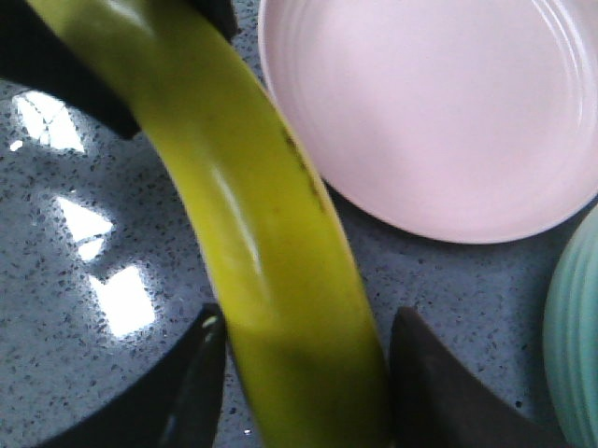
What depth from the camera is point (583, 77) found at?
0.826 feet

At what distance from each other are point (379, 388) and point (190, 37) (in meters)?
0.094

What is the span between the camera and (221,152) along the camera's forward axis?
0.103m

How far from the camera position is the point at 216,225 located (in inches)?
4.07

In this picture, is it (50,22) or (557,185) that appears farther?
(557,185)

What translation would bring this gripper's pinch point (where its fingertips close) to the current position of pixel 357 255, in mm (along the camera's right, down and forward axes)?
(26, -12, 105)

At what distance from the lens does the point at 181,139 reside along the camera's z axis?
10.6 centimetres

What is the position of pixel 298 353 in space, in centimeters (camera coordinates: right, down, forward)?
(-0.1, 2.9, 9.7)

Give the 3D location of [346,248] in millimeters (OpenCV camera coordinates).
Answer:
(10, 8, 110)

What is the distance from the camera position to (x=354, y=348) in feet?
0.325

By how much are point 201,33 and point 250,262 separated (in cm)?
6.1

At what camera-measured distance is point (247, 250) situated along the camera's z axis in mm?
100

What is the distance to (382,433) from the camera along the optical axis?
0.098 metres

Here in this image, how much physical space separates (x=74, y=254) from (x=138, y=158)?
51 millimetres

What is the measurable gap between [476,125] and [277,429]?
7.81 inches

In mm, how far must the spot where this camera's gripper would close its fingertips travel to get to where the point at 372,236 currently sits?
115

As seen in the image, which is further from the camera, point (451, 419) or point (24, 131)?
point (24, 131)

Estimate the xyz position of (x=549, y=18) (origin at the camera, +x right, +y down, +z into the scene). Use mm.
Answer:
(139, -110, 259)

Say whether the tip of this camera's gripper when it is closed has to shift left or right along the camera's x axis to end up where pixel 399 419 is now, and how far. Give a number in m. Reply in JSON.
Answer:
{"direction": "right", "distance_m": 0.019}

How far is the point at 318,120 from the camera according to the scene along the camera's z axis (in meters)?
0.229

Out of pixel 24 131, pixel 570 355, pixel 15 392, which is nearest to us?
pixel 570 355

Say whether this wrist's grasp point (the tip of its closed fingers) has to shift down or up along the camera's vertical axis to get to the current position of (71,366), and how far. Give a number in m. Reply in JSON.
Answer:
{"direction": "down", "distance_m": 0.031}

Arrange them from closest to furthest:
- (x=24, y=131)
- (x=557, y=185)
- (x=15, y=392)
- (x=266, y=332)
(x=266, y=332), (x=15, y=392), (x=24, y=131), (x=557, y=185)

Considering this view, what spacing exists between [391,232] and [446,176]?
0.041m

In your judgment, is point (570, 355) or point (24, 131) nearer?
point (570, 355)

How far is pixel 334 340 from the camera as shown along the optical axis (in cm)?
9.8

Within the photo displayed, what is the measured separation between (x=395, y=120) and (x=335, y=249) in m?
0.149
